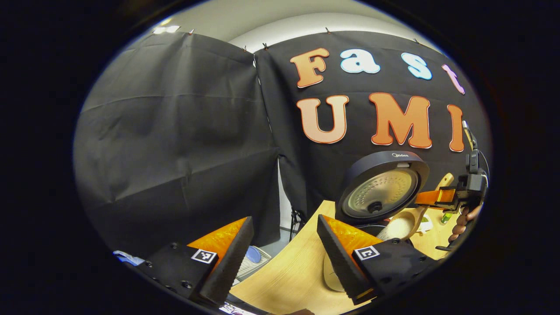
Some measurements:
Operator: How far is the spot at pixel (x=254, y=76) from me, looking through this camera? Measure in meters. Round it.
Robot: Around 0.91 m
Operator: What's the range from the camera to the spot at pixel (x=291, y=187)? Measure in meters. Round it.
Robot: Around 1.14 m
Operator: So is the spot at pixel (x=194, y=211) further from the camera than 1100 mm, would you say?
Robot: Nope
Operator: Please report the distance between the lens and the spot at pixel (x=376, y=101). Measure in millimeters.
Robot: Around 546 mm
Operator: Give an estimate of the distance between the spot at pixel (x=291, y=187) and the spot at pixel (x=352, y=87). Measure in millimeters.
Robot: Around 945 mm
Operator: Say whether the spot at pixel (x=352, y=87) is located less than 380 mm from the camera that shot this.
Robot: Nope
